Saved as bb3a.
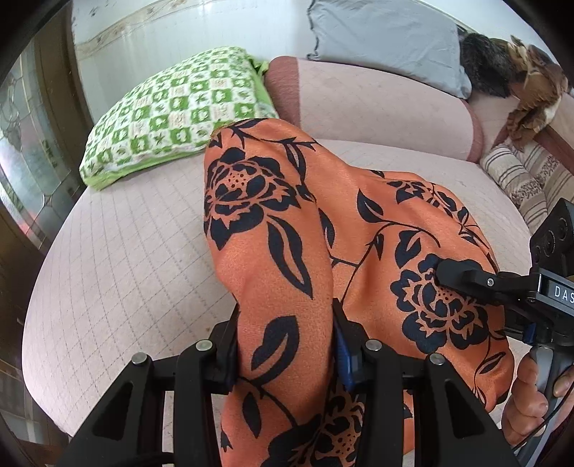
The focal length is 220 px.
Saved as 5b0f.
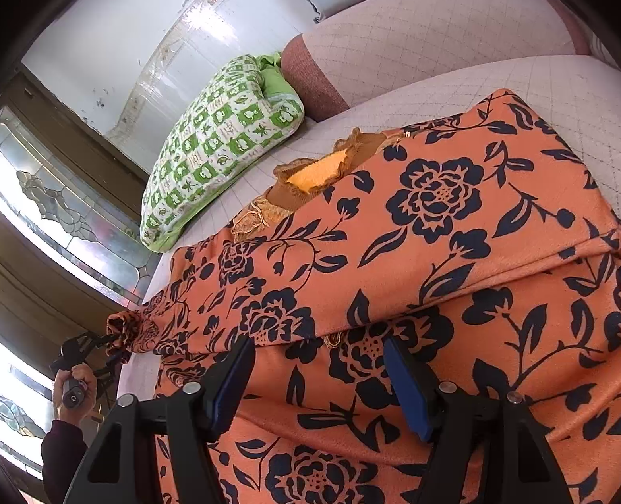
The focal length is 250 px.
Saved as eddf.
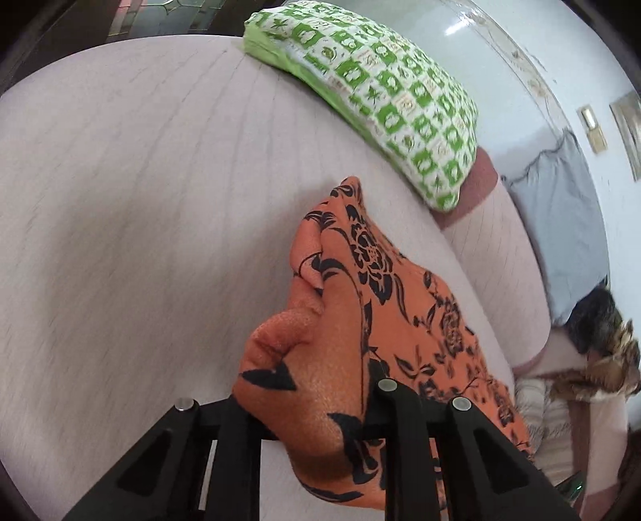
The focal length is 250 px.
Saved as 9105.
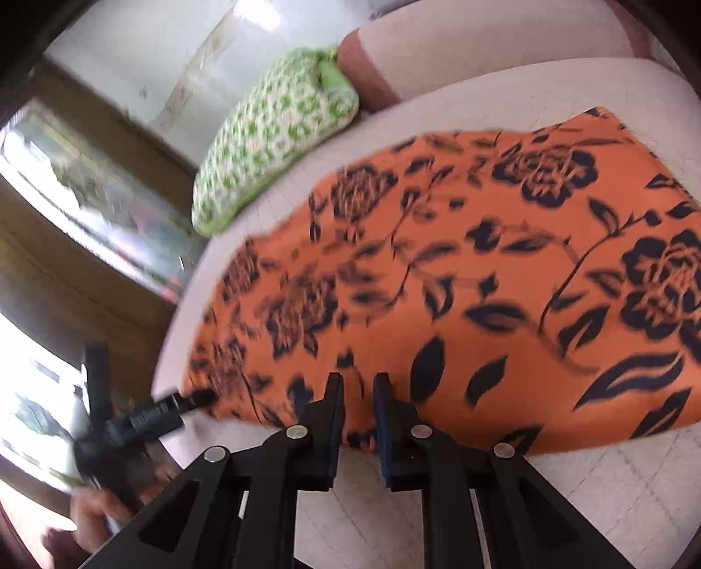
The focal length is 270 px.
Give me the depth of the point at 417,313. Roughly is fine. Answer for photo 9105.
about 13 centimetres

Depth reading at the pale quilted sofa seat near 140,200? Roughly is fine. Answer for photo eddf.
about 11 centimetres

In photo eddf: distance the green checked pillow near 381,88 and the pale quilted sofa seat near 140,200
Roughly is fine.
about 32 centimetres

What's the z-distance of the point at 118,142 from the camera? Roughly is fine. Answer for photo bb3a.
about 33 centimetres

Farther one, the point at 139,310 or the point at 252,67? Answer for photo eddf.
the point at 252,67

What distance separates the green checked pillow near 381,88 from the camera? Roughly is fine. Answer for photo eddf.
about 26 centimetres

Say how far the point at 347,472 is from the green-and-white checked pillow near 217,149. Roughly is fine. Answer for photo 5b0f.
about 46 centimetres

